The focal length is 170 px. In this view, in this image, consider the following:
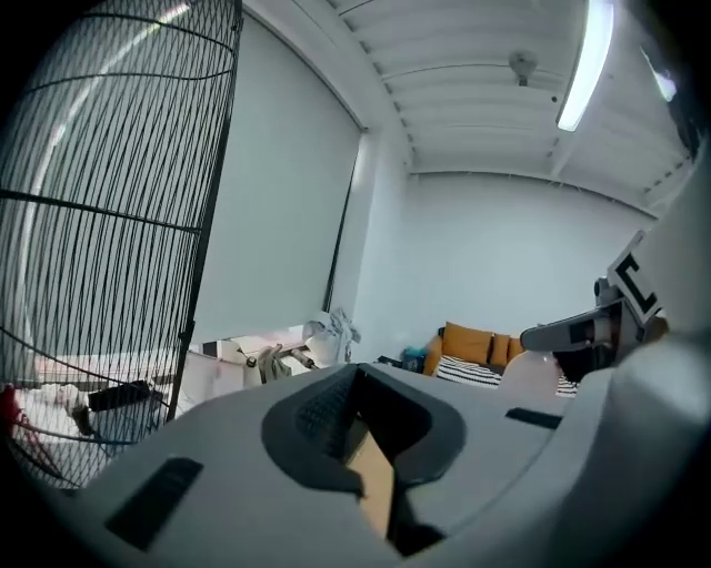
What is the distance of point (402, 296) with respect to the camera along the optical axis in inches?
81.43

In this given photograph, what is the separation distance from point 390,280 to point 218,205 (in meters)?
1.688

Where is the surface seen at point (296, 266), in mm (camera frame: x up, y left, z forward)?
(112, 376, 1063)

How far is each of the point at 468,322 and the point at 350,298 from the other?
56.18 inches

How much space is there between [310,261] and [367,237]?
0.479m

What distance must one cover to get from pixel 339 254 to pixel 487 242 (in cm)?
170.1

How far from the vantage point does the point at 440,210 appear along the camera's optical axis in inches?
74.73

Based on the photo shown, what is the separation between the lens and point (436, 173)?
193.2cm

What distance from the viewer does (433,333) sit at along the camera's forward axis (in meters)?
1.866

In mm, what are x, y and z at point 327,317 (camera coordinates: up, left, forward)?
(-243, 188, 1173)

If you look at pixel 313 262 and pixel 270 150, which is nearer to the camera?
pixel 270 150

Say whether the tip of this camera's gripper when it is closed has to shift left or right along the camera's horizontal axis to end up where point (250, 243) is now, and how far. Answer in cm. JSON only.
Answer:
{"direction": "left", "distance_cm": 53.6}

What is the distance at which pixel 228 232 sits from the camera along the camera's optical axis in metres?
0.662

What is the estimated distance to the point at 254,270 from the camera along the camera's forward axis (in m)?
0.820

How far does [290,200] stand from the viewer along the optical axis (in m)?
0.921

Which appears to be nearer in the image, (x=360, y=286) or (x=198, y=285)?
(x=198, y=285)

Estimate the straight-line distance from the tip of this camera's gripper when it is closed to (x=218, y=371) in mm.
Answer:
734

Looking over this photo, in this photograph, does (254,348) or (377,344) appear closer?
(254,348)

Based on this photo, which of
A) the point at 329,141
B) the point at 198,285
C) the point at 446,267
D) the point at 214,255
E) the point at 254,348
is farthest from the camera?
the point at 446,267

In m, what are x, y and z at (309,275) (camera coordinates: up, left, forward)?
(0.059, 0.318, 1.183)

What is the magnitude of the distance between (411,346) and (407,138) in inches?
102.45

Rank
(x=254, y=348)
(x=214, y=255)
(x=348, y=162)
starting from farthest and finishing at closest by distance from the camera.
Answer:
1. (x=348, y=162)
2. (x=254, y=348)
3. (x=214, y=255)

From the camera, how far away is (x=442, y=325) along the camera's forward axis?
182.6cm

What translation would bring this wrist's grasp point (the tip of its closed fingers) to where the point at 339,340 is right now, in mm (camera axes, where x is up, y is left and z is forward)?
(-321, 102, 970)

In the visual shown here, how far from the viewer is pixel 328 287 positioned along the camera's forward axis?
1.399 metres

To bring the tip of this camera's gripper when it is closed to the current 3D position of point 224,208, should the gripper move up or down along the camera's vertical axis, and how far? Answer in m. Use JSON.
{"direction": "up", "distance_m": 0.402}

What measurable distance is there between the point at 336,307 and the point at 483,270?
1.690m
